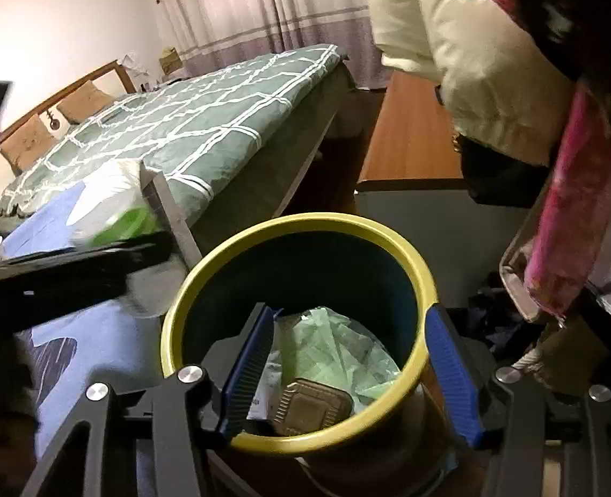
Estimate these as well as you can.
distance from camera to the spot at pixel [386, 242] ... 29 centimeters
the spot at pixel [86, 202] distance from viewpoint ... 41 centimeters
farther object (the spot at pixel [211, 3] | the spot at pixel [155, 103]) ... the spot at pixel [211, 3]
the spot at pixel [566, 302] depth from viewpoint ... 16 centimeters
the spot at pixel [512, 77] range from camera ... 15 centimeters
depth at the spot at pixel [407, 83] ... 96 centimeters
